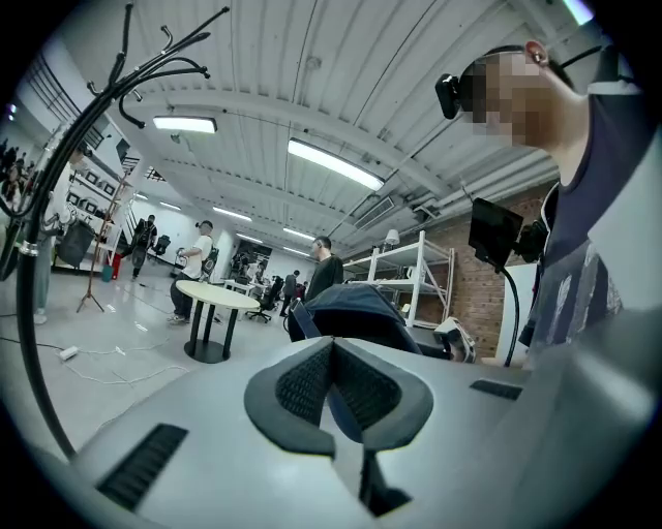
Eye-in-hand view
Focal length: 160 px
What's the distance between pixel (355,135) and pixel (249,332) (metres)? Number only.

3.38

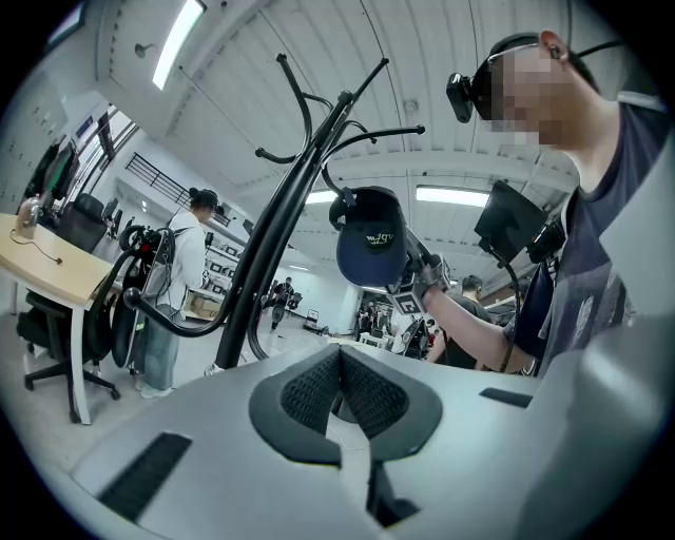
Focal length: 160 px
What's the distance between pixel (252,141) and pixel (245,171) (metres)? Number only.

0.77

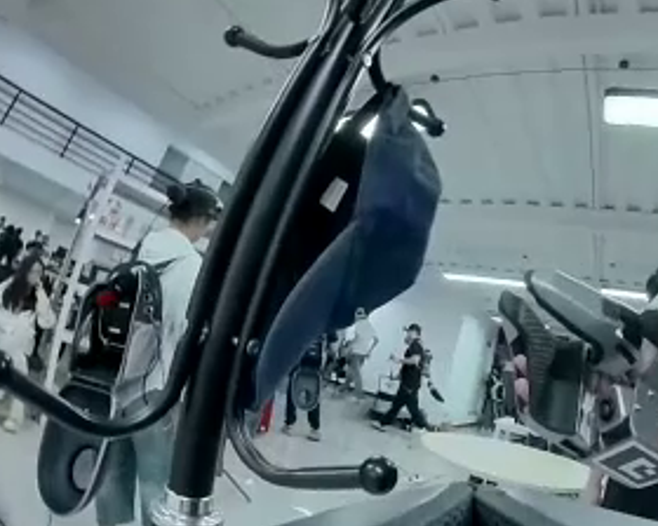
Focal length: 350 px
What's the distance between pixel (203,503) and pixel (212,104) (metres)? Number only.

3.61

